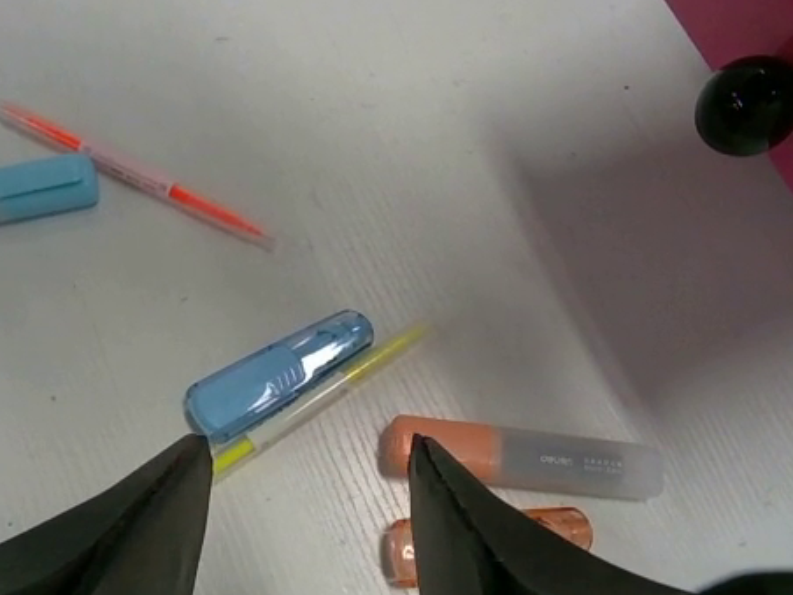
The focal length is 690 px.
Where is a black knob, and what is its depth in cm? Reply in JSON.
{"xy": [751, 102], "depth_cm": 21.0}
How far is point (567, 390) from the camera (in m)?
0.31
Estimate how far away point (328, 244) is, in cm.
31.9
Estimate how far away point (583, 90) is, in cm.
35.9
